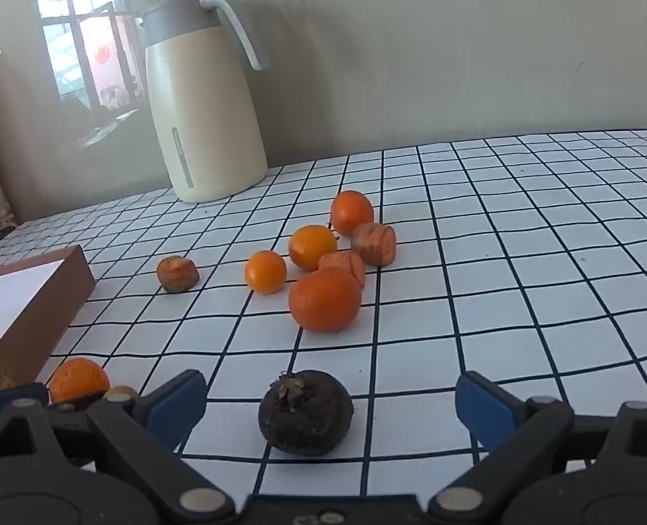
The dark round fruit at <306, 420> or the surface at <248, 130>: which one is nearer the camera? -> dark round fruit at <306, 420>
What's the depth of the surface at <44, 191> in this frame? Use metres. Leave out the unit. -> 0.737
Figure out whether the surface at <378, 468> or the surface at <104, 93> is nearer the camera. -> surface at <378, 468>
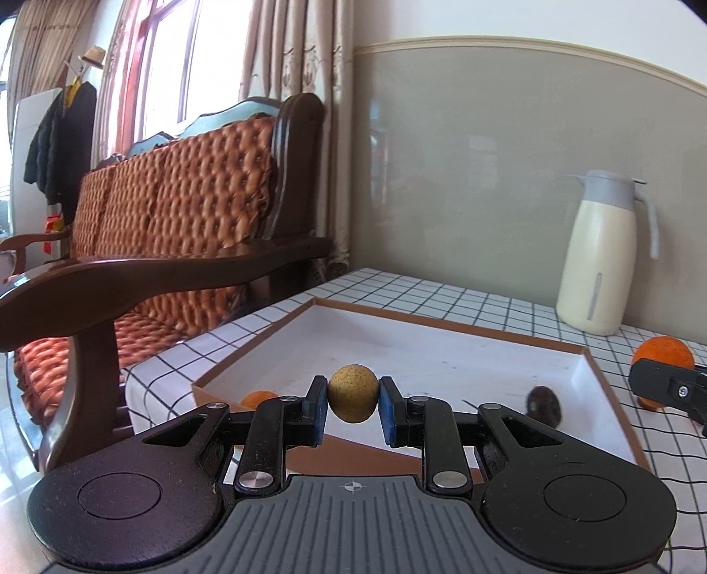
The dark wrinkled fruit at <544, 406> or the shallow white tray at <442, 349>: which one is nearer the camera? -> dark wrinkled fruit
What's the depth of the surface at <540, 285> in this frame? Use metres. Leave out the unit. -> 0.601
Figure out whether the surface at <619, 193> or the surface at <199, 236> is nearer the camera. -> surface at <619, 193>
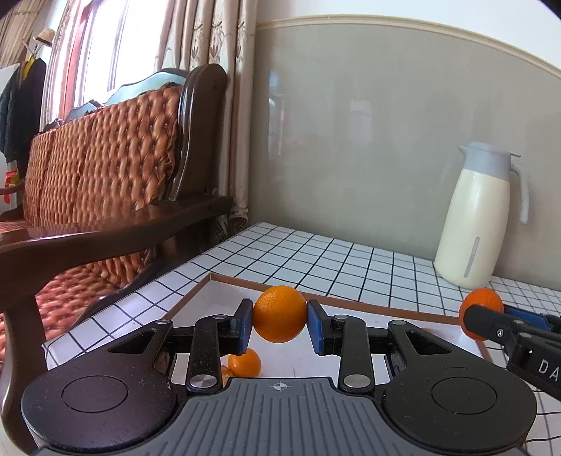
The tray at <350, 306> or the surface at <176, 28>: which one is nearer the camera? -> tray at <350, 306>
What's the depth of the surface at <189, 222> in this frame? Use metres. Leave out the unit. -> 0.508
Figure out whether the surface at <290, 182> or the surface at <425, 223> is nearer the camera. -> surface at <425, 223>
